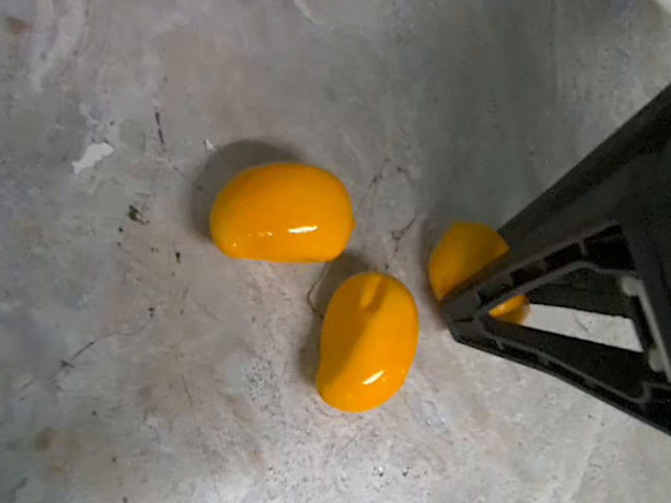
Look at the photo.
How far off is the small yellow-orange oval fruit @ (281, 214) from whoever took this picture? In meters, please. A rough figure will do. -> roughly 0.18 meters
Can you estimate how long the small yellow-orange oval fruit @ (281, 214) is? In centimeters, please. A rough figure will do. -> roughly 4 centimeters
